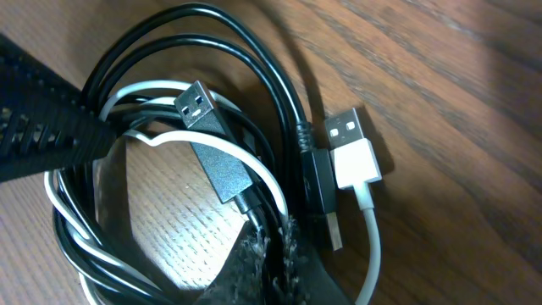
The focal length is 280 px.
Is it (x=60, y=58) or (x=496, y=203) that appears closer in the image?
(x=496, y=203)

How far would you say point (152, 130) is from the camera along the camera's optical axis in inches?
4.97

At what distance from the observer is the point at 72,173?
0.119 metres

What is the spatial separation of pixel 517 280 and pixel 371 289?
4.1cm

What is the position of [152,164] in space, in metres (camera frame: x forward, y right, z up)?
(0.126, -0.054, -0.006)

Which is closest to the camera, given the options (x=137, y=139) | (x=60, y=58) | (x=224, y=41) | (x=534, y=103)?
(x=534, y=103)

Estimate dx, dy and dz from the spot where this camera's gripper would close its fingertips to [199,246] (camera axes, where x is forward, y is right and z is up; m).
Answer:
(0.019, -0.029, -0.005)

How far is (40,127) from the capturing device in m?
0.091

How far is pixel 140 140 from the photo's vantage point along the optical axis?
13.0cm

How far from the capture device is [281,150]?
106 mm

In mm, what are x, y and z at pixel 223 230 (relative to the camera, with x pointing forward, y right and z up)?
(111, -18, -32)

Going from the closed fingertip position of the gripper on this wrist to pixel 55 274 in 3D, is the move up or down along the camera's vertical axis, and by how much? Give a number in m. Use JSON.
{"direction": "down", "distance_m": 0.029}

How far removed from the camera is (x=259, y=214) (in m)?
0.092

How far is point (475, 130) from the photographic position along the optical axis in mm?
86

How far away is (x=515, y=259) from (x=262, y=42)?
4.19 inches

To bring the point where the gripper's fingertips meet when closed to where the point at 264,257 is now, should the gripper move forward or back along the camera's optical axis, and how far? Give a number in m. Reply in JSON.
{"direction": "back", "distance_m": 0.021}

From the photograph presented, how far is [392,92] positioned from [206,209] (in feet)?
0.278

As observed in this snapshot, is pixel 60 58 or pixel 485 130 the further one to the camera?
pixel 60 58

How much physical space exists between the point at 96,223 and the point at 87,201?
1.1 centimetres

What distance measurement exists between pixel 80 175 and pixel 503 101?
163 mm

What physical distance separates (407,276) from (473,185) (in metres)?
0.035

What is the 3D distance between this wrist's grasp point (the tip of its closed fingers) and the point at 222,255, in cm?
2.5

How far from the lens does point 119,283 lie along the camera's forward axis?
0.372ft

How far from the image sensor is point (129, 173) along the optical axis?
13.0 cm

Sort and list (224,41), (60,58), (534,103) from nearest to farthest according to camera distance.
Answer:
(534,103) → (224,41) → (60,58)

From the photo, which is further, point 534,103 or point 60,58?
point 60,58

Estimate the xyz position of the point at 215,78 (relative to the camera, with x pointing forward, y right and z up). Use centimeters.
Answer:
(11.9, -2.3, 3.2)
